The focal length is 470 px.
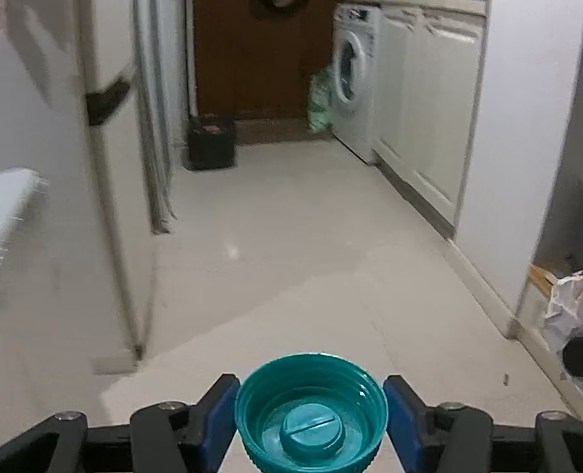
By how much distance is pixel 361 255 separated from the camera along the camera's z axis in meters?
1.69

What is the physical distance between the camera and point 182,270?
1.60m

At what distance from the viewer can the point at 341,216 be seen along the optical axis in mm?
1953

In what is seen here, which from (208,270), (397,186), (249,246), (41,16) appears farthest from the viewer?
(397,186)

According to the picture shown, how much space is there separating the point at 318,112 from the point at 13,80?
2.32 m

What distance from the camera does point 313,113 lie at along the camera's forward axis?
9.671 ft

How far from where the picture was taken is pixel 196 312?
1.40 m

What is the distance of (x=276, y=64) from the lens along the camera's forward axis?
2.91m

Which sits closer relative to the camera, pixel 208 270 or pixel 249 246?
pixel 208 270

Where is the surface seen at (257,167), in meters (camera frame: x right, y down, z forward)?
(-0.175, -0.358, 2.429)

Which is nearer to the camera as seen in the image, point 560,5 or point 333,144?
point 560,5

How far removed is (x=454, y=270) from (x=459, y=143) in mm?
451

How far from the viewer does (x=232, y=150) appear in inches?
94.10

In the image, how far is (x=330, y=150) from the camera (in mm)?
2701

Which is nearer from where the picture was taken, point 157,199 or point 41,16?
point 41,16

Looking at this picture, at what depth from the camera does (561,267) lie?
1134 mm

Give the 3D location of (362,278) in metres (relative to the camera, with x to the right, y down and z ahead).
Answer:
(0.238, 0.141, 1.560)

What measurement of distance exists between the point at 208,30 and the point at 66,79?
211.2 cm

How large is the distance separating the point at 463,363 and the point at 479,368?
4.9 centimetres

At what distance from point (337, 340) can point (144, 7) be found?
1256 mm

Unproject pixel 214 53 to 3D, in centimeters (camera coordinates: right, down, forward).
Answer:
(-48.6, -114.8, 277.2)

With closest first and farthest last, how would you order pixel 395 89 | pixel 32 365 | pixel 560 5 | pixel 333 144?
pixel 32 365
pixel 560 5
pixel 395 89
pixel 333 144

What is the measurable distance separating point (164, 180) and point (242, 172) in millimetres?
577
